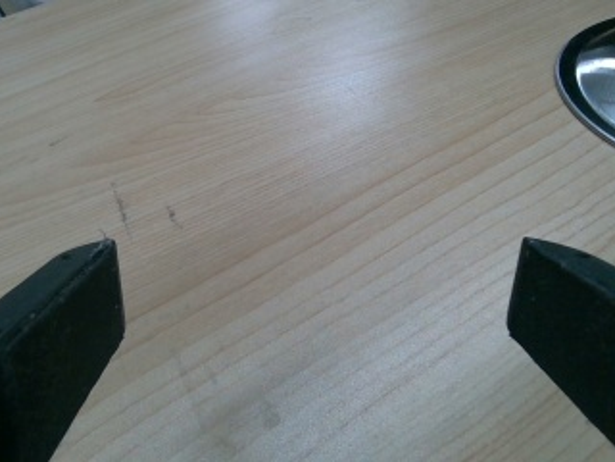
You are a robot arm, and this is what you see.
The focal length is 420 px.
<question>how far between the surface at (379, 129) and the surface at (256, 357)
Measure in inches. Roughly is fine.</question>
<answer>5</answer>
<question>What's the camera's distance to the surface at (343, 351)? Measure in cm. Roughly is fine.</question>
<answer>15</answer>
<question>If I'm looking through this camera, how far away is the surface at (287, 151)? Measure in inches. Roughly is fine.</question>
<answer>8</answer>
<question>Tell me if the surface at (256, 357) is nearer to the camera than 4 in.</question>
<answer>Nope</answer>
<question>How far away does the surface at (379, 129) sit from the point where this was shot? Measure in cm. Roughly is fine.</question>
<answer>22</answer>
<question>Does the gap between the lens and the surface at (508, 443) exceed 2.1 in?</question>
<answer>Yep</answer>
